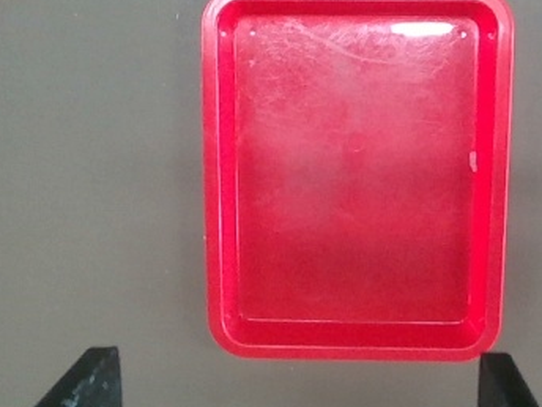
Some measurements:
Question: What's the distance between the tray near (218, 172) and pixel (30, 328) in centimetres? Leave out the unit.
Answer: 25.2

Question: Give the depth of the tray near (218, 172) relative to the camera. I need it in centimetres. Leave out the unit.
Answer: 54.8

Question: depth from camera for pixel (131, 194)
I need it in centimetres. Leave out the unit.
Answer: 59.1

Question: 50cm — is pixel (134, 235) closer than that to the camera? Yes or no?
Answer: no

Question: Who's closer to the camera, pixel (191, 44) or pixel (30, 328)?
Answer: pixel (191, 44)

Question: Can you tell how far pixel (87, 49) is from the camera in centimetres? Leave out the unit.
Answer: 56.6

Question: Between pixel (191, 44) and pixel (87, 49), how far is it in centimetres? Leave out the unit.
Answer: 9.6

